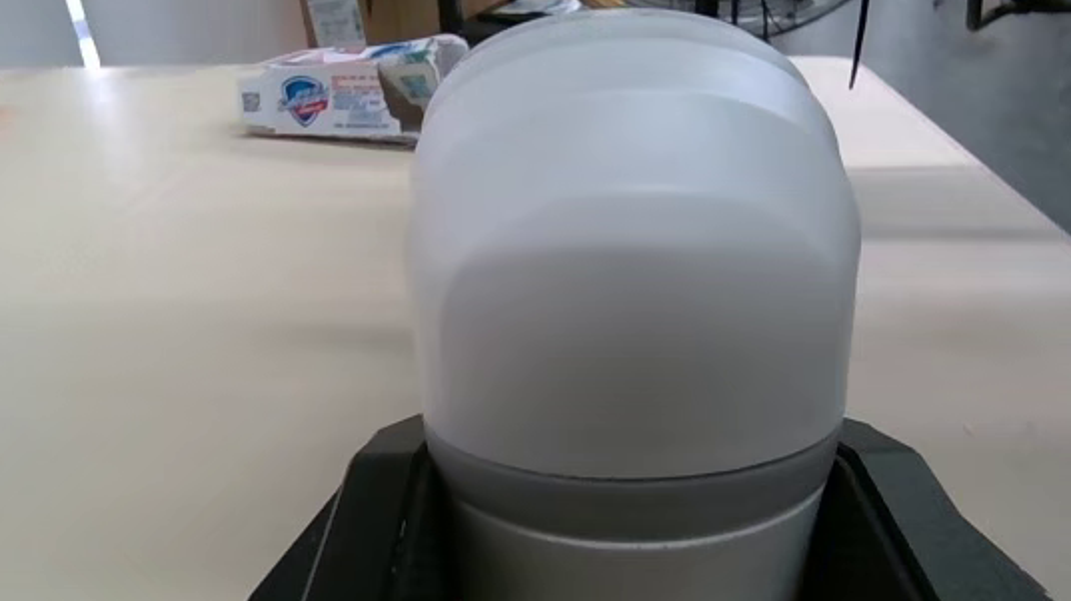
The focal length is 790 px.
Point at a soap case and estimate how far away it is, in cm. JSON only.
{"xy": [630, 410], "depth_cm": 6.5}
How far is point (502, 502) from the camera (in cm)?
7.1
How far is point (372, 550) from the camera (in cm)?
6.6
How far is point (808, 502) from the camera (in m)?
0.074
